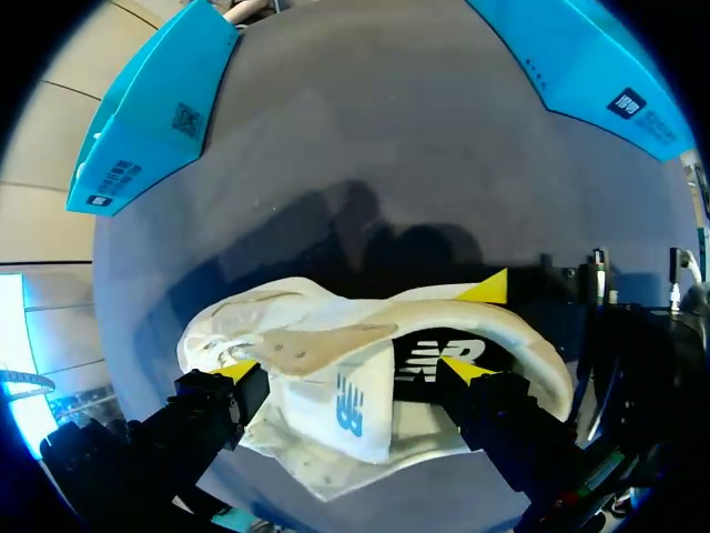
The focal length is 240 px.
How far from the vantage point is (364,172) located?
18.2 centimetres

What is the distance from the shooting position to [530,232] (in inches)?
6.03

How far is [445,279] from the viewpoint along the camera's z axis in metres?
0.171

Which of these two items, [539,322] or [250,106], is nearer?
[539,322]

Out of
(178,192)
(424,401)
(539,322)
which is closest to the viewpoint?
(424,401)

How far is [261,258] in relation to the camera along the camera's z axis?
20.4cm

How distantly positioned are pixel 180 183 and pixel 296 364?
29.8 centimetres

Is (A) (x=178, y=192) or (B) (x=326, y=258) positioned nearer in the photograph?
(B) (x=326, y=258)

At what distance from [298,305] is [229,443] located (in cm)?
9.2

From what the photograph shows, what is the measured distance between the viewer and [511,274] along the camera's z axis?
0.158 m

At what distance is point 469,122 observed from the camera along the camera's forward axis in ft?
0.527

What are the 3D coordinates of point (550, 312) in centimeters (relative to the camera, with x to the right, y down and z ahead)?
(17.3, 3.6, 14.9)

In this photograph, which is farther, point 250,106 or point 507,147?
point 250,106

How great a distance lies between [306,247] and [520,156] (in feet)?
0.692

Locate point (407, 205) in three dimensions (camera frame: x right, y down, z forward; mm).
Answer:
(43, -51, 175)

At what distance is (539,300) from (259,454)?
357mm

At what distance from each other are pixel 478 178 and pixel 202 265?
285 millimetres

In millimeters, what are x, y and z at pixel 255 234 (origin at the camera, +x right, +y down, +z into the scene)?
(-91, -34, 205)

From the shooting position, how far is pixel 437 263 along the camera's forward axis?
0.564ft

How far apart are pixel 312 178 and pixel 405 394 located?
18.6 centimetres

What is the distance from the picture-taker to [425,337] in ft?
0.453

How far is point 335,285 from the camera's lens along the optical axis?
0.189 meters

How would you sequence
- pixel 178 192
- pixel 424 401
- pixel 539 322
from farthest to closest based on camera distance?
pixel 178 192, pixel 539 322, pixel 424 401
